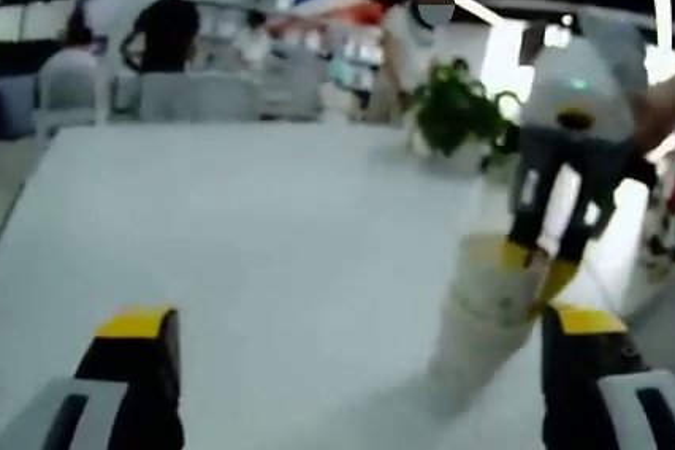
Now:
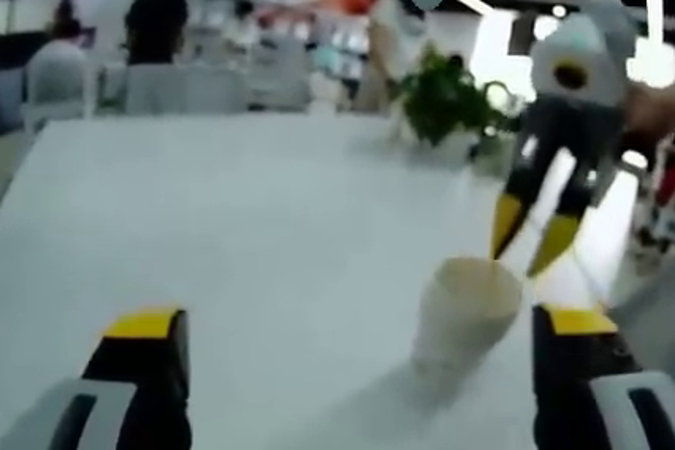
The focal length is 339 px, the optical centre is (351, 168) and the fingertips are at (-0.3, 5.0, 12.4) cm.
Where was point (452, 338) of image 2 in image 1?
[469, 345]
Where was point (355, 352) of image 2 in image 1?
[370, 357]
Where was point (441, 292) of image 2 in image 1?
[459, 296]
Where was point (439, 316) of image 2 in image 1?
[457, 320]
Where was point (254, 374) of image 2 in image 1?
[263, 377]
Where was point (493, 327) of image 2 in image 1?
[509, 337]
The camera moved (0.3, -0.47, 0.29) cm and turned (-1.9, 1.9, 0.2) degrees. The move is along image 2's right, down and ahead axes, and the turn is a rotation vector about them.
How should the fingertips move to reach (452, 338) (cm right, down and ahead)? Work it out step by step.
Match in image 1: (469, 345)
Lens distortion: too large to triangulate
Depth ≈ 21.0 cm
Right of the camera ≈ 7.1 cm
Down from the camera ≈ 12.0 cm
Offset = (right, down, depth) - fingertips = (7.1, 12.0, 21.0) - (-0.3, 5.0, 12.4) = (7.4, 7.0, 8.6) cm
Between the fingers? no
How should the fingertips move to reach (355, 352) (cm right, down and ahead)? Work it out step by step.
Match in image 1: (370, 357)
Lens distortion: too large to triangulate
Depth ≈ 27.8 cm
Right of the camera ≈ 0.3 cm
Down from the camera ≈ 16.8 cm
Offset = (right, down, depth) - fingertips = (0.3, 16.8, 27.8) - (-0.3, 5.0, 12.4) = (0.6, 11.8, 15.4) cm
Between the fingers? no
